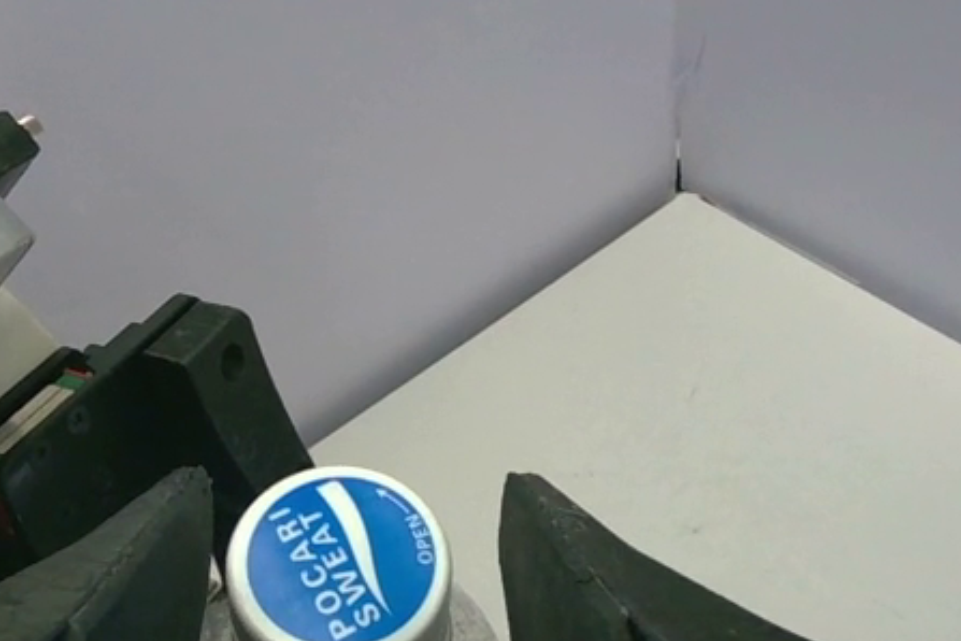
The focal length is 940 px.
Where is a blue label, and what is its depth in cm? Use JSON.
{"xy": [342, 549], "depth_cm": 12.2}
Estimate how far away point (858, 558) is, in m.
0.672
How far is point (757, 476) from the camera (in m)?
0.735
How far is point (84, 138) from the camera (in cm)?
60.4
